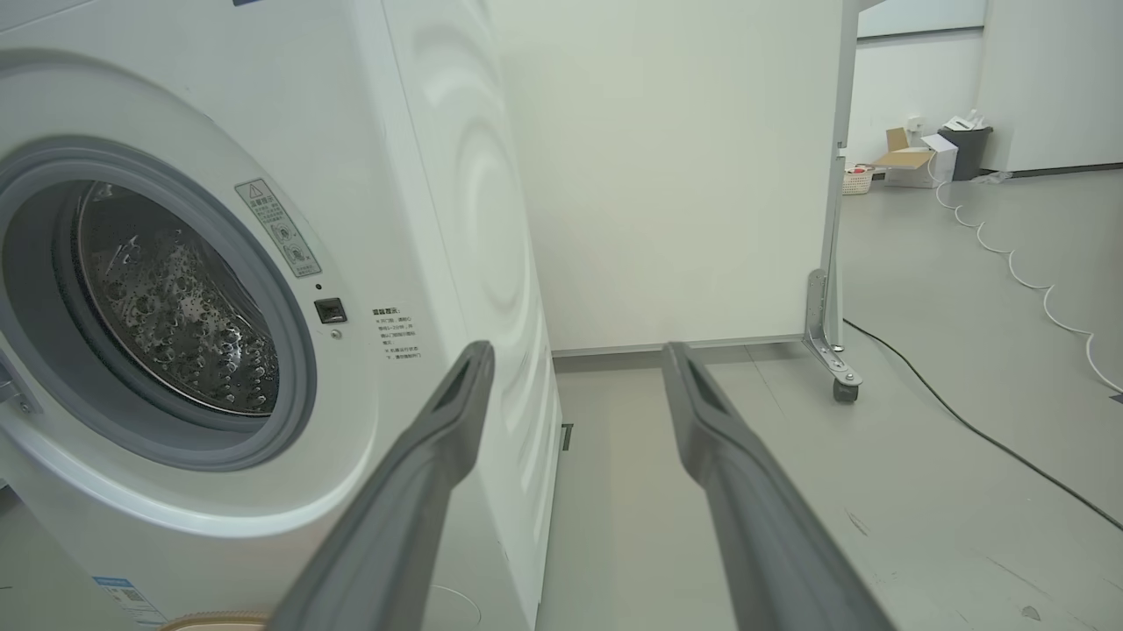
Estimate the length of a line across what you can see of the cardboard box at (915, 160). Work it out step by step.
Physical span ~ 36.4 cm
Endpoints: (884, 155), (953, 167)
Span in pixels = sqrt((953 - 884)**2 + (167 - 155)**2) = 70 px
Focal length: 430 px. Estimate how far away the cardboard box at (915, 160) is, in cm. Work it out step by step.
Distance from the camera = focal length * physical span / span in pixels = 430 * 36.4 / 70 = 223.6 cm
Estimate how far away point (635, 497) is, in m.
0.713
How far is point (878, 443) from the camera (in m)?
0.727
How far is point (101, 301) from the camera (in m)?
0.423
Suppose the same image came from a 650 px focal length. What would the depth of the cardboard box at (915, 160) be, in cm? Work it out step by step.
Distance from the camera = focal length * physical span / span in pixels = 650 * 36.4 / 70 = 338.0 cm
